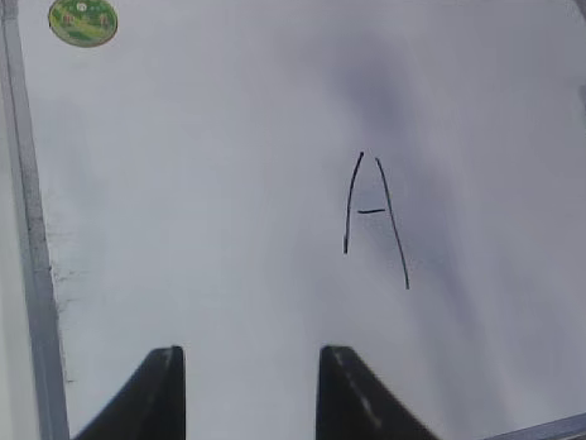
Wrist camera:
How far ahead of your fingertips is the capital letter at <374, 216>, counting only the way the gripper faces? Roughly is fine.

Approximately 381 mm

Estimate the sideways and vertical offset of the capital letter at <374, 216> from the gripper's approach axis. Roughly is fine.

104 mm right, 99 mm down

